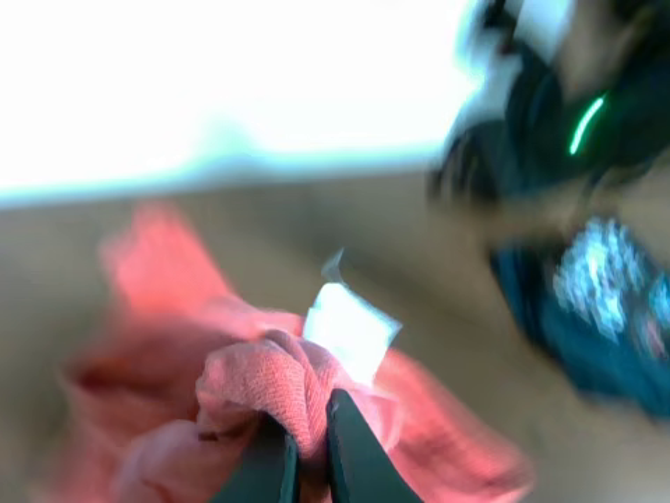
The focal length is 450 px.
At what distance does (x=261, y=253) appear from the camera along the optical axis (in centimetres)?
63.5

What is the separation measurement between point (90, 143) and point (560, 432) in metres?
0.710

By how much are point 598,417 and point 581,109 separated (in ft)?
1.780

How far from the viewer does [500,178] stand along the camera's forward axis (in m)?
0.270

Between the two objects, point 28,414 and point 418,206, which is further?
point 418,206

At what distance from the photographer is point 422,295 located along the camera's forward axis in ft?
2.248

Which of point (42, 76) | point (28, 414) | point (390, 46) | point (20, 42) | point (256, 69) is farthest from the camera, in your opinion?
point (390, 46)

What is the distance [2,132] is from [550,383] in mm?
773

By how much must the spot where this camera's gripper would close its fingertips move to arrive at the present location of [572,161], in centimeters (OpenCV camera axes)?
(13.6, -8.3, 15.9)

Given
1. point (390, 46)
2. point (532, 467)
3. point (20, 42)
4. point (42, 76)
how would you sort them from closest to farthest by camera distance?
point (20, 42) < point (42, 76) < point (532, 467) < point (390, 46)

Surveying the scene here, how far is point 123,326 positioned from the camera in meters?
0.484

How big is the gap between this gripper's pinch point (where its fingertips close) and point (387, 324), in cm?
53.6

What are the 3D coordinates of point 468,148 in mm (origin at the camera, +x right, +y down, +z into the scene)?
(83, -64, 286)

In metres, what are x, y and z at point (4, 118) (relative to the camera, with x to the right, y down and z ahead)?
(-0.377, -0.152, 0.495)

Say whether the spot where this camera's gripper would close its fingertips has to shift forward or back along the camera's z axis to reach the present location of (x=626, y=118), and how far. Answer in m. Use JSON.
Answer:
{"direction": "forward", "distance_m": 0.133}

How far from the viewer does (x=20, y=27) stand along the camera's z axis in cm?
44.2

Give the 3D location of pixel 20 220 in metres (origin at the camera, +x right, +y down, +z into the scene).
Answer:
(-0.389, -0.039, 0.537)

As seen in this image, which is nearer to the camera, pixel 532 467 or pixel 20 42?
pixel 20 42

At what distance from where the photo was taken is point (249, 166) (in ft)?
2.446

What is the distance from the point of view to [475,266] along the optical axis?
2.563 ft

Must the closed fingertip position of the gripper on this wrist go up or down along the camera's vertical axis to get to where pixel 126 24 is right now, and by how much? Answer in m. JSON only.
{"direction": "up", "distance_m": 0.287}

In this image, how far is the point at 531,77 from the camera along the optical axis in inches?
10.27

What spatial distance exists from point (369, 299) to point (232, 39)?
15.30 inches

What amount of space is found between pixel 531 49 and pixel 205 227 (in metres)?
0.481

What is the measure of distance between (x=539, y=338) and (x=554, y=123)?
1.638ft

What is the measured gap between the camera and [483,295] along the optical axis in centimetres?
73.5

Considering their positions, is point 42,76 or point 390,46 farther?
point 390,46
